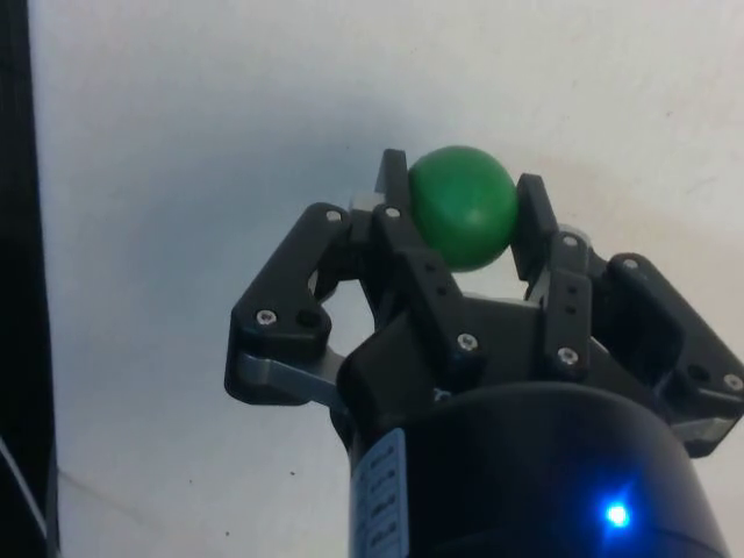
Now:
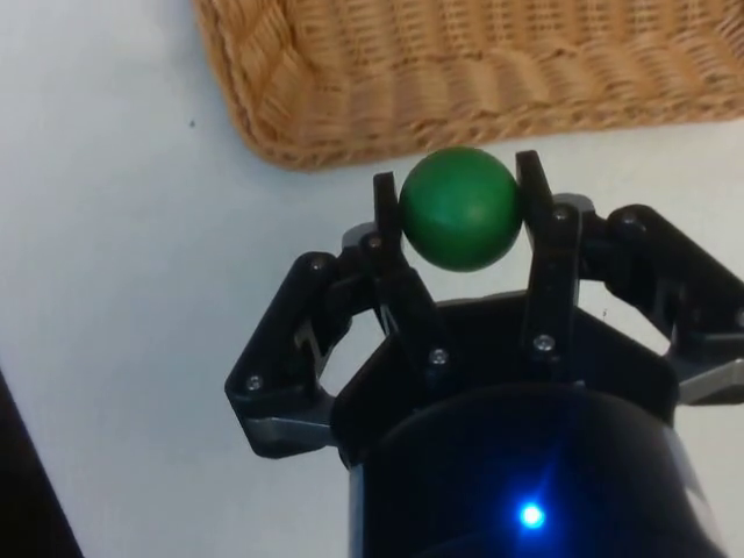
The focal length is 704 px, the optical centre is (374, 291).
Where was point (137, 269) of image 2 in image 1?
out of view
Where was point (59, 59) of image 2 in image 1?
out of view
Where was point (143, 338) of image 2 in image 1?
out of view
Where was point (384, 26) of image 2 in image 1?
out of view
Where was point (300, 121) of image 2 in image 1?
out of view
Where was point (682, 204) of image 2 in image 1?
out of view
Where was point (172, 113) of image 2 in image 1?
out of view
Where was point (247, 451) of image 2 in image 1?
[390, 127]
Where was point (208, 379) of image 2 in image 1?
out of view
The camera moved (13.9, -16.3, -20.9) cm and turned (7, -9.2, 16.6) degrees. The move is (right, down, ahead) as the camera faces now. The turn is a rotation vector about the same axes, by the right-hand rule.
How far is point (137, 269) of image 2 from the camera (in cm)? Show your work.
In image 1: out of view, so can't triangulate
Depth by eye ≈ 46.0 cm
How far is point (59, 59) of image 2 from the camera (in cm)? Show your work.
In image 1: out of view, so can't triangulate
Depth by eye ≈ 39.6 cm
